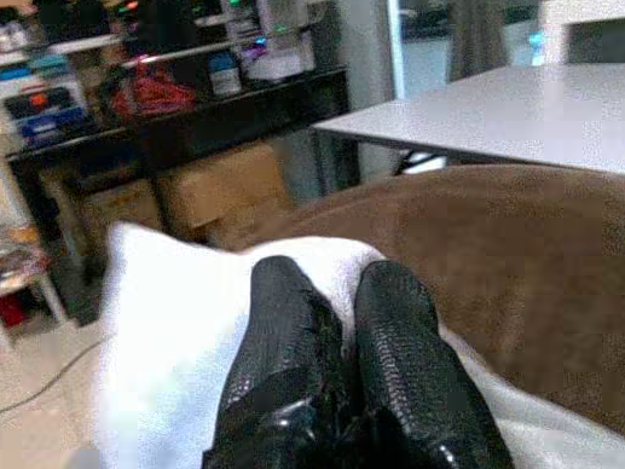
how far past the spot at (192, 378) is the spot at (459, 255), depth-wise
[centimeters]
50.0 centimetres behind.

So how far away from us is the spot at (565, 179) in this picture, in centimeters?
That's 56.0 centimetres.

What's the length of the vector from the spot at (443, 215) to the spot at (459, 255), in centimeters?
Around 6.0 centimetres, point to point.

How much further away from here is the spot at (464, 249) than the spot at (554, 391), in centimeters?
About 10.4 centimetres.

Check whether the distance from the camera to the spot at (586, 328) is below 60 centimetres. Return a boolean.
true

